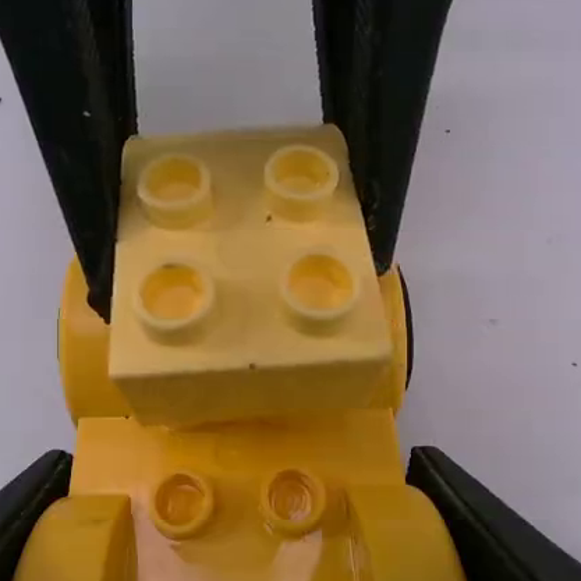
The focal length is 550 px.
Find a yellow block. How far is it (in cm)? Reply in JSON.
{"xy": [248, 315], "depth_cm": 6.4}
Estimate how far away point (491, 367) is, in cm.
11.2
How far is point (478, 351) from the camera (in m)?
0.114
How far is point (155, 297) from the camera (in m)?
0.066
